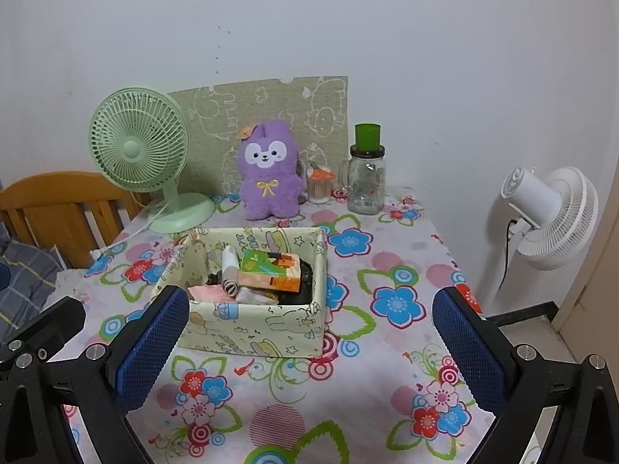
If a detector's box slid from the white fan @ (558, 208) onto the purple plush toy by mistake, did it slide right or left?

left

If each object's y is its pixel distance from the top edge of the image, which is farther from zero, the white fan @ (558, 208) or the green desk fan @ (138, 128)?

the white fan

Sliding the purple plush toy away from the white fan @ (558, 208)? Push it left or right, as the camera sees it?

left

